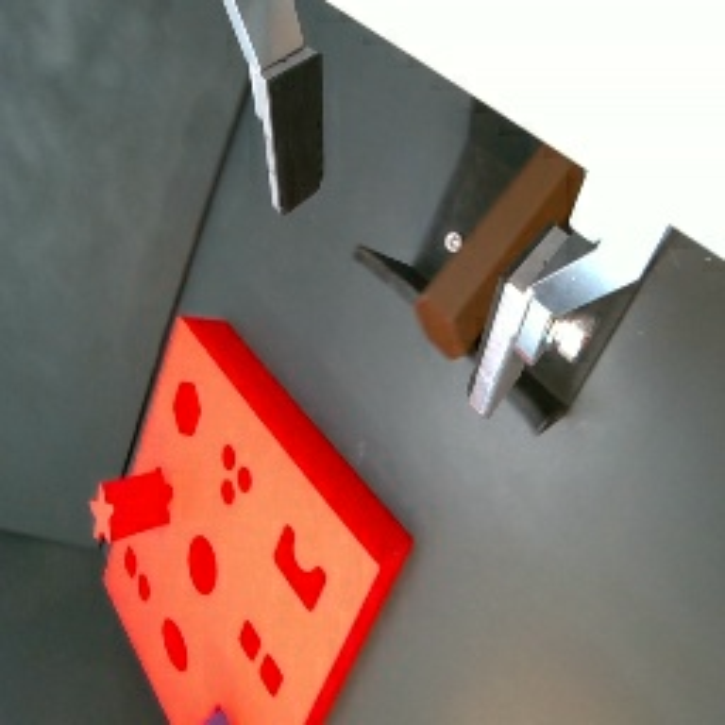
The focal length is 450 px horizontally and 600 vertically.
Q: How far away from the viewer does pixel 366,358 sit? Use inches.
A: The distance between the lens and pixel 366,358 is 13.0 inches.
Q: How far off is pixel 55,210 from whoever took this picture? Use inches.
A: Pixel 55,210 sits 15.6 inches from the camera.
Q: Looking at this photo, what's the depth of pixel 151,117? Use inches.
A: The camera's distance to pixel 151,117 comes out to 15.1 inches.
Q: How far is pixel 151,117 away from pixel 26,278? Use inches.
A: The distance separating pixel 151,117 and pixel 26,278 is roughly 6.6 inches.
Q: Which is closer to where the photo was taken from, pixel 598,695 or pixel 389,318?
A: For pixel 598,695 versus pixel 389,318, closer to the camera is pixel 598,695.
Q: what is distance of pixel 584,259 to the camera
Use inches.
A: Pixel 584,259 appears at a camera distance of 3.5 inches.
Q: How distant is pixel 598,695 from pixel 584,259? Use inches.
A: distance from pixel 584,259 to pixel 598,695 is roughly 9.5 inches
